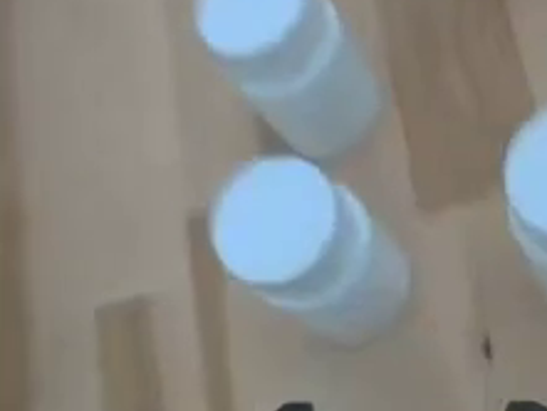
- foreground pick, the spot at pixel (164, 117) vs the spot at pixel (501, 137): The spot at pixel (501, 137).
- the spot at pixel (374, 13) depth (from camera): 12.2in.
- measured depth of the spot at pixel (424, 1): 11.9in.
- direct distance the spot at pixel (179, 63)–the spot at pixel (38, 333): 4.8in.
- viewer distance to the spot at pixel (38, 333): 12.7in.
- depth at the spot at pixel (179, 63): 13.4in.
